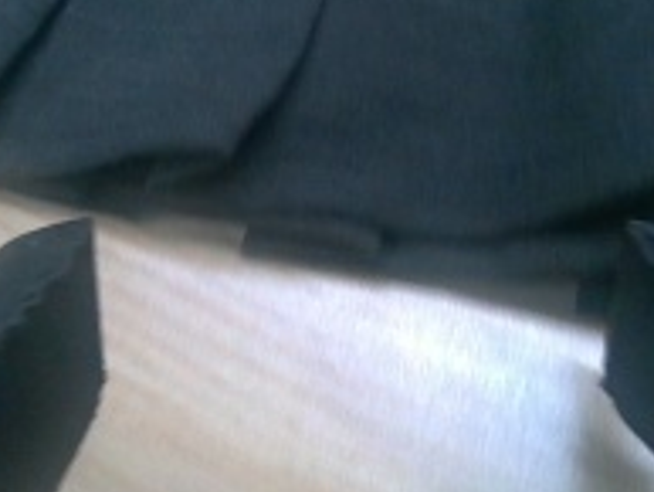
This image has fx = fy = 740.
the hem located at (323, 225) vs pixel (367, 22), which is further away -> Pixel (367, 22)
Compute the depth of pixel (208, 269) in camera coordinates. -> 137mm
Which is farther out, pixel (476, 402) or pixel (55, 144)? -> Pixel (55, 144)
Between pixel (343, 490) and pixel (106, 174), which is at greater depth? -> Pixel (106, 174)
What is the distance between the camera and pixel (611, 456)? -> 116mm
How far do you reckon pixel (208, 269) is from the hem located at (323, 225)? -> 23mm
